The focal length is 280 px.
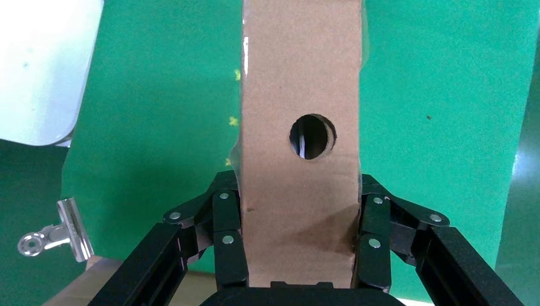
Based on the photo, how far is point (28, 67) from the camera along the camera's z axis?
0.351 meters

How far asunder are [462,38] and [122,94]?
46.9 cm

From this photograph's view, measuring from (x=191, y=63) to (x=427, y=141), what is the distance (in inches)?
13.22

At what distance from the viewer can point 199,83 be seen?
14.42 inches

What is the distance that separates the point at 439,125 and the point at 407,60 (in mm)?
100

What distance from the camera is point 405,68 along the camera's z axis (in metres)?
0.384

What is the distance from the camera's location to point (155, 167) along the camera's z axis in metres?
0.359

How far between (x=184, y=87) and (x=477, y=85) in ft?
1.325

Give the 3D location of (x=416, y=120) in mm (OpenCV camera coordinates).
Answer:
(201, -49, 383)

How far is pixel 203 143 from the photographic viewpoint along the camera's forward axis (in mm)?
366

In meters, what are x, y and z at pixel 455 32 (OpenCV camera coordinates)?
(0.259, -0.173, 0.387)

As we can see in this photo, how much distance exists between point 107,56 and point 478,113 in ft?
1.660

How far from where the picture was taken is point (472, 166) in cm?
38.4

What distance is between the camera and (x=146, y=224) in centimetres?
35.7

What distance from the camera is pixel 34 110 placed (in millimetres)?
351

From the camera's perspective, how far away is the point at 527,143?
1.355 feet

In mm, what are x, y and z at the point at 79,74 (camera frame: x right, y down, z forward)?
(-248, -105, 356)

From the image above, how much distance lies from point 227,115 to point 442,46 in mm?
315
